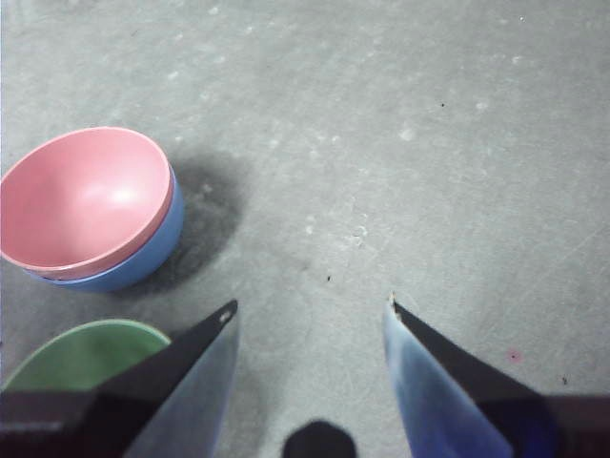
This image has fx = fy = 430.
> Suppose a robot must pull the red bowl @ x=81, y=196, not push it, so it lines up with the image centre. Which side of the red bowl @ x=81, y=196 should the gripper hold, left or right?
right
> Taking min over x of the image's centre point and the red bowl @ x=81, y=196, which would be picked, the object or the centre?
the object
